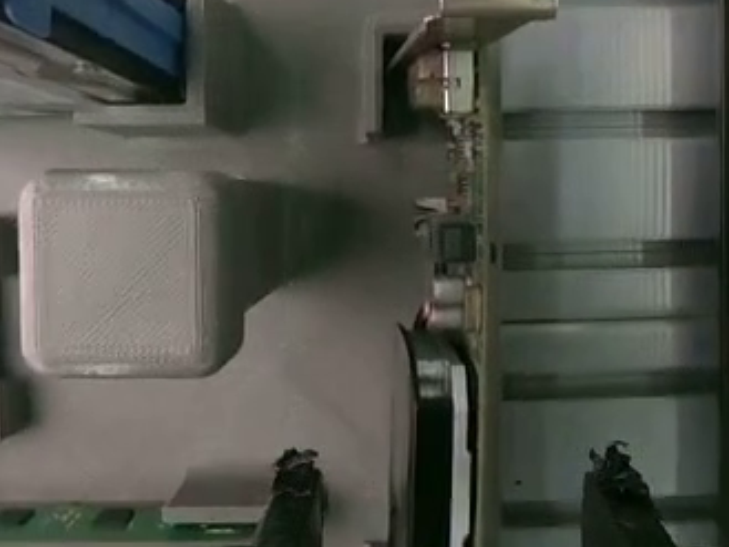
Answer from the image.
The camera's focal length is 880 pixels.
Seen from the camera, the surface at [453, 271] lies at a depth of 19.6 cm.
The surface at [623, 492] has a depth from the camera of 13.6 cm.
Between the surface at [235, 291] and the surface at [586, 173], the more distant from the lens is the surface at [586, 173].
